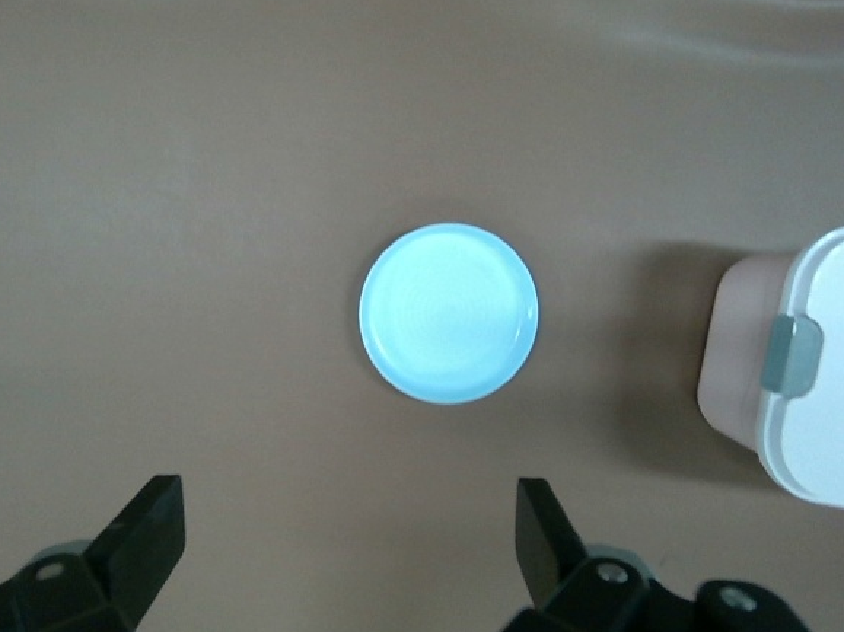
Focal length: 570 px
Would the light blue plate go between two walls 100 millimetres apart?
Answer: No.
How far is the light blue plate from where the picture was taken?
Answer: 597 millimetres.
